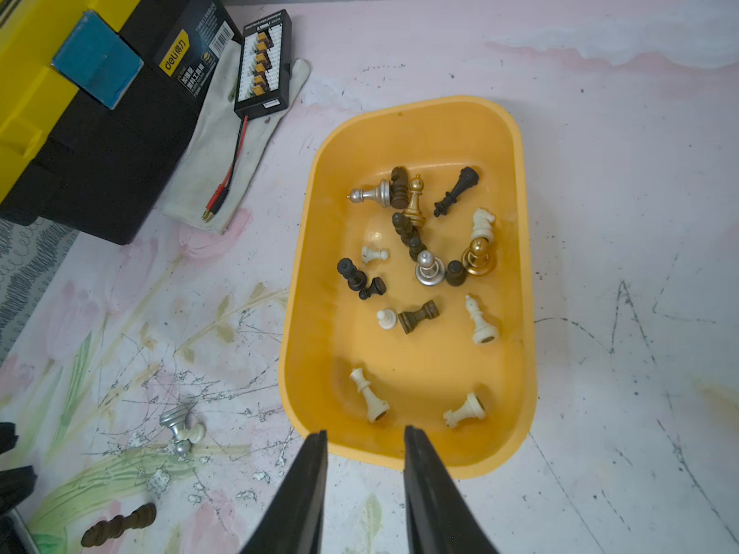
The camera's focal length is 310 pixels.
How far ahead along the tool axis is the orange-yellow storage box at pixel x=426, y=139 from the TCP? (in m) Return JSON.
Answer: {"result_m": 0.233}
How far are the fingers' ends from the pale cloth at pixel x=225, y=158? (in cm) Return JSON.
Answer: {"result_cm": 39.0}
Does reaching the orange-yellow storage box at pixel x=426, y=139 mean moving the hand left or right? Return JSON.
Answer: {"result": "right"}
